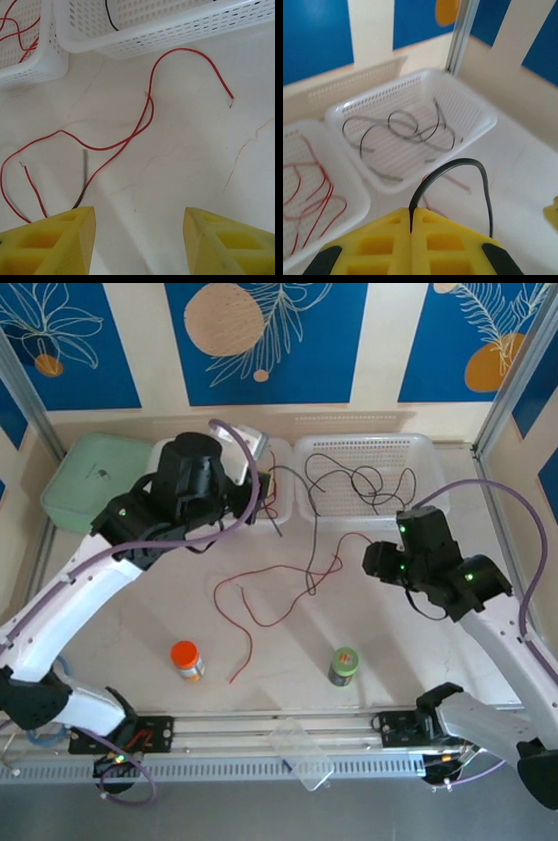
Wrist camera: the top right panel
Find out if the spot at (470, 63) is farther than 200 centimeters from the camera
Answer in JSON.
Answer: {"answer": false}
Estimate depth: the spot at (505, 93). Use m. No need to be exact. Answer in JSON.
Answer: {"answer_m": 0.77}
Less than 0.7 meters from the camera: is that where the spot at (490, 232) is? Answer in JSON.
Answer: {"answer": true}
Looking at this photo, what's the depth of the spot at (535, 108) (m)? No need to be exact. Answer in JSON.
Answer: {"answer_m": 0.71}
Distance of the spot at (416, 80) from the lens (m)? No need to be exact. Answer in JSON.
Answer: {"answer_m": 0.65}
